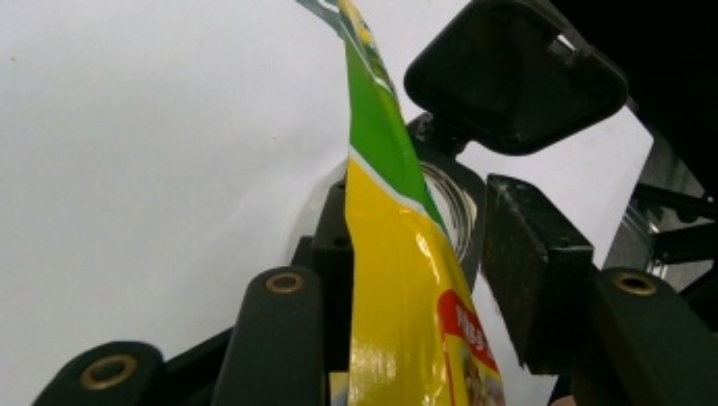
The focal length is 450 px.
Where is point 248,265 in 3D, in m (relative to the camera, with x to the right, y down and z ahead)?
(-0.060, 0.034, 0.252)

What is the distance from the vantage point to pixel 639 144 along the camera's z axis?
0.41m

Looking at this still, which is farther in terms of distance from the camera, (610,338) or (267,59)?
(267,59)

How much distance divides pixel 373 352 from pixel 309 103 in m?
0.24

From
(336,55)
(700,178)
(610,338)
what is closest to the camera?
(610,338)

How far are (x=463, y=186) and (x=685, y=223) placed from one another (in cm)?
161.7

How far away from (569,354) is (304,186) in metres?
0.21

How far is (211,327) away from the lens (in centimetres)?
23.7

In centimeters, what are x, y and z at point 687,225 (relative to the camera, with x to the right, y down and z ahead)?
(109.9, 7.6, 143.8)

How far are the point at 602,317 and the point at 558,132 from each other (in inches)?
5.57

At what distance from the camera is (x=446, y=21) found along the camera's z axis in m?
0.35

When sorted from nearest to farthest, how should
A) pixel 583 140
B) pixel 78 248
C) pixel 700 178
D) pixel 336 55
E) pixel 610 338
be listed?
pixel 610 338 < pixel 78 248 < pixel 336 55 < pixel 583 140 < pixel 700 178

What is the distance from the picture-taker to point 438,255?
0.08 m

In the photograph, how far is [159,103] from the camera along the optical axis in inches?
9.99

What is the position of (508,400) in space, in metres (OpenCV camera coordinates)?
(0.101, 0.133, 0.296)

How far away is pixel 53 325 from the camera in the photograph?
21.2 cm

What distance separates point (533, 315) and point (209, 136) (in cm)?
22.2

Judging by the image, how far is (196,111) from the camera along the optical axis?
26.1 centimetres

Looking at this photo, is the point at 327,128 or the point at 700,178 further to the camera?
the point at 700,178

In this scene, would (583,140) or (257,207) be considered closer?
(257,207)

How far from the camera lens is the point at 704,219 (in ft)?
4.56

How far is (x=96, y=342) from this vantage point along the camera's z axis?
217 mm
